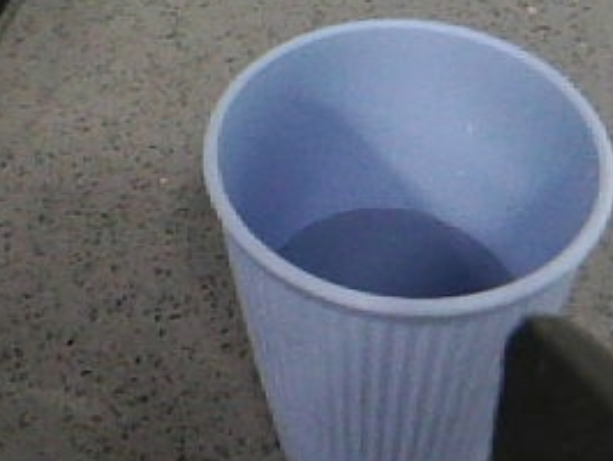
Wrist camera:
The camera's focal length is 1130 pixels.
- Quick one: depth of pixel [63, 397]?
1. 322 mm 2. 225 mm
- 1.
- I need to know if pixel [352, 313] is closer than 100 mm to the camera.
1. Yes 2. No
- 2.
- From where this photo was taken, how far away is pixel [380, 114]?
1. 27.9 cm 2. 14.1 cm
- 1.
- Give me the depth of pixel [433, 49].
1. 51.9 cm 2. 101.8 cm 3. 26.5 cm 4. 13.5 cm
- 3.
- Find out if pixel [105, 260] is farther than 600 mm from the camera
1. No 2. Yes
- 1.
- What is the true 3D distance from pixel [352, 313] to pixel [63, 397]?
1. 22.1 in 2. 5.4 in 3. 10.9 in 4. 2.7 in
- 2.
